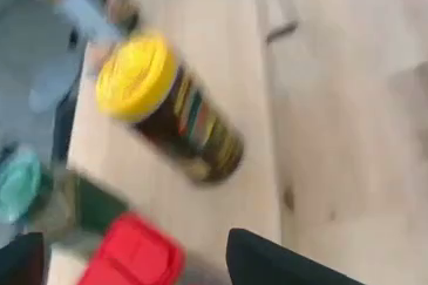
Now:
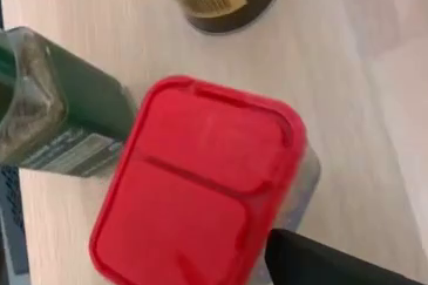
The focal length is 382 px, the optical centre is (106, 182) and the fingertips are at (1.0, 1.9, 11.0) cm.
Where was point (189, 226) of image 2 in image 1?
out of view
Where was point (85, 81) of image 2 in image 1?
[99, 201]
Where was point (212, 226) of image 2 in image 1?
out of view
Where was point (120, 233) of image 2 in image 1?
out of view
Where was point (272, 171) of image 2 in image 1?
[160, 278]
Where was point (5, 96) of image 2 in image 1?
[44, 204]
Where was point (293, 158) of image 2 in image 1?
[172, 274]
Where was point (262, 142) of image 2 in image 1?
[159, 262]
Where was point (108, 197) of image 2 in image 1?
[81, 278]
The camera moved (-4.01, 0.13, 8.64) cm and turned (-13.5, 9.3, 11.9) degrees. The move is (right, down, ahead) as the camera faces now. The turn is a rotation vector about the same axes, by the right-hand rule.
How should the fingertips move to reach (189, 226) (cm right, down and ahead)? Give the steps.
Match in image 1: out of view, so can't triangulate
Depth ~ 10.2 cm
Right of the camera = (x - centre x) * depth / focal length = (189 - 106) * 10.2 / 382 = 2.2 cm
Down from the camera = (y - centre y) * depth / focal length = (226 - 182) * 10.2 / 382 = 1.2 cm
Offset = (right, down, depth) - fingertips = (2.2, 1.2, 10.2) - (1.0, 1.9, 11.0) = (1.2, -0.7, -0.8) cm
Is that point where the fingertips would close? yes
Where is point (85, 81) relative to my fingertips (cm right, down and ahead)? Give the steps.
Match in image 1: (99, 201)
Lens distortion: small
With the camera's turn undone = (99, 201) rotated by (13.5, -9.3, -11.9) degrees = (30, 118)
Shift in x = 30 - 85 = -55 px
Pixels from centre = 30 - 106 = -76 px
Depth = (focal length * move right - pixels from centre * move ahead) / shift = (382 * (-4.01) - (-76) * 8.64) / (-55) = (-1531.82 - (-656.64)) / (-55) = -875.18 / (-55) = 15.9 cm
Right of the camera = (x - centre x) * depth / focal length = (85 - 106) * 15.9 / 382 = -0.9 cm
Down from the camera = (y - centre y) * depth / focal length = (81 - 182) * 15.9 / 382 = -4.2 cm
Offset = (right, down, depth) - fingertips = (-0.9, -4.2, 15.9) - (1.0, 1.9, 11.0) = (-1.9, -6.1, 4.9) cm
Is that point where the fingertips would close? no
